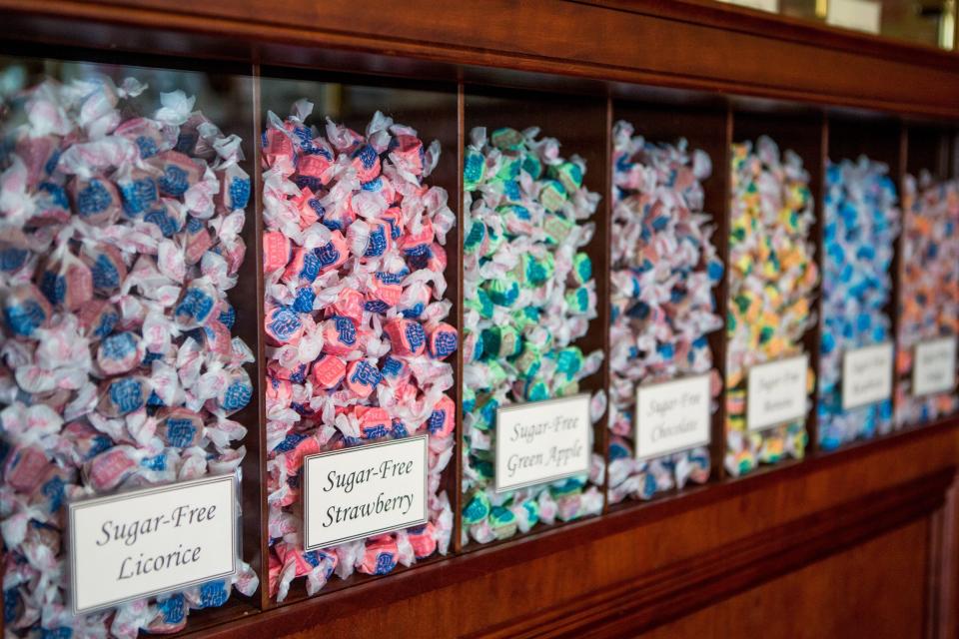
measured depth of the white label card @ [152, 542] (mm):
735
the candy bin @ [360, 329] depth value (mm):
828
point [205, 378] z-depth (mm):
761
line length the candy bin @ [360, 329] to the white label card @ [152, 542] (mm):
181
camera range to point [558, 147] (mm):
938
depth at point [39, 74] (mm):
702
point [309, 29] z-depth (mm):
701
